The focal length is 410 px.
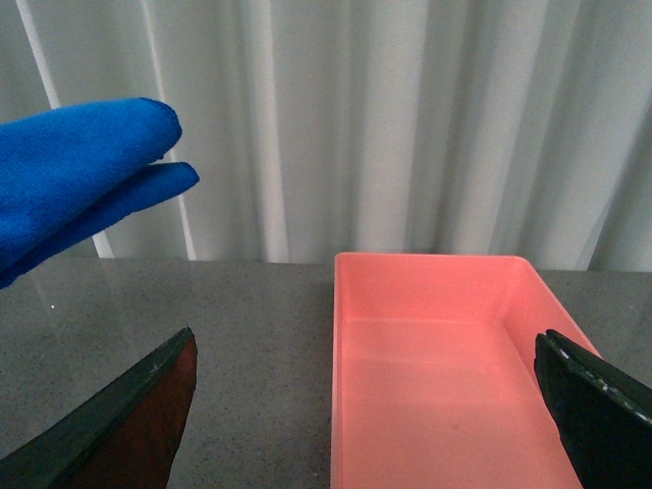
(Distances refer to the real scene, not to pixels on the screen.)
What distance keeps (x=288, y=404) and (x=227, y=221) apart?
0.364m

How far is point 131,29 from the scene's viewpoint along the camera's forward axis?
547 mm

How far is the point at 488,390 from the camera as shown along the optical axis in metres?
0.458

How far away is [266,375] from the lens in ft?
1.583

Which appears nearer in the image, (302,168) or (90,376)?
(90,376)

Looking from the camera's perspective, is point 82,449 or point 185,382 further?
point 185,382

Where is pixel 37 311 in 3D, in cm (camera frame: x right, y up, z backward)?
(-42.4, -9.1, -59.0)

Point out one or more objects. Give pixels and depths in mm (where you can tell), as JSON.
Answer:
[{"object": "towel", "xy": [71, 183]}, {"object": "empty bin", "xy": [438, 377], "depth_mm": 476}]

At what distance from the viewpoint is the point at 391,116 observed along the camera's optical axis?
1.888 feet

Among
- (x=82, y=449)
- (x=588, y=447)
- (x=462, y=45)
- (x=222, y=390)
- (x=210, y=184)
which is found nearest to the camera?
(x=82, y=449)

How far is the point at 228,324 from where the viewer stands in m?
0.564

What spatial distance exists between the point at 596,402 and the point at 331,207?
616 mm

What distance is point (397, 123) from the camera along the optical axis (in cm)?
57.9

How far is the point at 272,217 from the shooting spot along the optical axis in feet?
2.198

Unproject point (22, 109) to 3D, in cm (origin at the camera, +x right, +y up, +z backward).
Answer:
(-46.2, 21.3, -61.2)

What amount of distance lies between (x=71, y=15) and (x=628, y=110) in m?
0.758

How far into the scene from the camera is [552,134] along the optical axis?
610 millimetres

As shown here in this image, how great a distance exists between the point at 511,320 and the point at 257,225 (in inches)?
16.87
